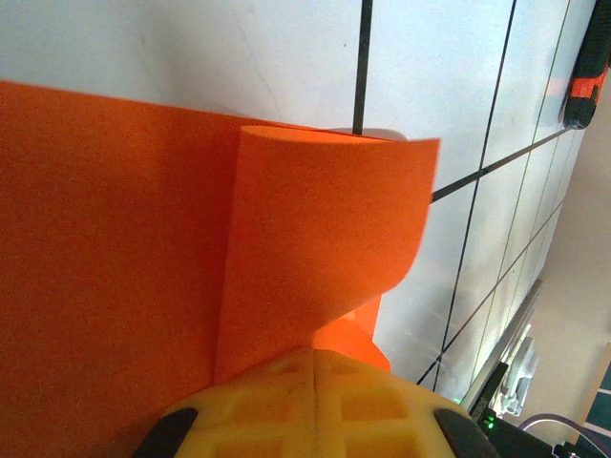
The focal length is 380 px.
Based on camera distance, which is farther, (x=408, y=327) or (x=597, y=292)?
(x=597, y=292)

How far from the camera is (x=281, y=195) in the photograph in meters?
0.063

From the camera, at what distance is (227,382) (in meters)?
0.074

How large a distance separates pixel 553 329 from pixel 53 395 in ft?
2.316

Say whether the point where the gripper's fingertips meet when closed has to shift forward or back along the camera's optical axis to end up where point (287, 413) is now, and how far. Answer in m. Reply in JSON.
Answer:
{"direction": "back", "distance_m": 0.030}

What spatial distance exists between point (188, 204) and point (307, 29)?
0.038 meters

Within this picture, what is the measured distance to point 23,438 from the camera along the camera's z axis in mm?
48

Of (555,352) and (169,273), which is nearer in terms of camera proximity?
(169,273)

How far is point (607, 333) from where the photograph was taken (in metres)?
0.547

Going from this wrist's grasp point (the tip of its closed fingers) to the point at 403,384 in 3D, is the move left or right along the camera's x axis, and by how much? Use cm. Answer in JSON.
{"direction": "right", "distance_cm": 1.8}

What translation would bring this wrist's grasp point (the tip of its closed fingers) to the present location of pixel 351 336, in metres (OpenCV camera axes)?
(0.012, -0.005, 0.010)

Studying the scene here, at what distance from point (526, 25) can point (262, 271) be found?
0.554 ft

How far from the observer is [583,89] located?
271 millimetres

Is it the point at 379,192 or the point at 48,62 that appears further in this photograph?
the point at 379,192

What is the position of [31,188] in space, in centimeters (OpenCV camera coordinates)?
(-3.0, -0.5, 4.1)

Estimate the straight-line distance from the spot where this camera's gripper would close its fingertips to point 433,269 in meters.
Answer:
0.082

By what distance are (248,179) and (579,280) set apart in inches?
25.35

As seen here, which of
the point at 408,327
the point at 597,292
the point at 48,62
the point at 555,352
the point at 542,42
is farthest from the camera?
the point at 555,352

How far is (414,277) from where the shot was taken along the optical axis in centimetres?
14.1

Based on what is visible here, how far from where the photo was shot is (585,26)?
10.42 inches

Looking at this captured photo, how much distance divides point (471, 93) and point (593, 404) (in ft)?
2.245

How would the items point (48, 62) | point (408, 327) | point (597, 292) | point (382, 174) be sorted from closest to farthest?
point (48, 62) < point (382, 174) < point (408, 327) < point (597, 292)

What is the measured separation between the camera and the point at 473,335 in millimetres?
260

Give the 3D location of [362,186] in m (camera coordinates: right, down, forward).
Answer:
(0.012, -0.009, 0.076)

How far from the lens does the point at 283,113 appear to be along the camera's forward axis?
0.067m

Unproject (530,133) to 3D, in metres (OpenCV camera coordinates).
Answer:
(0.136, -0.059, 0.225)

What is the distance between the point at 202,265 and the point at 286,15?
0.141 feet
